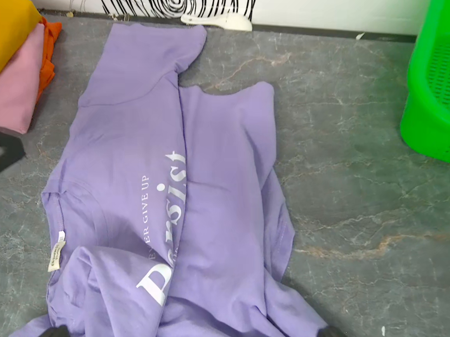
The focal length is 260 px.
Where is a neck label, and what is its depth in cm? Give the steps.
Pixel: (56, 260)
Edges: (53, 271), (62, 231)
Size in the image = √((62 − 53)² + (271 − 231)²) = 41 px
Actual size ≈ 5.4 cm
Depth = focal length × actual size ÷ size in the image = 260 × 5.4 ÷ 41 = 34.2 cm
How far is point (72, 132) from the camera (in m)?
0.431
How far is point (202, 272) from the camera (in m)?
0.327
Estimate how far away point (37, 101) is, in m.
0.471
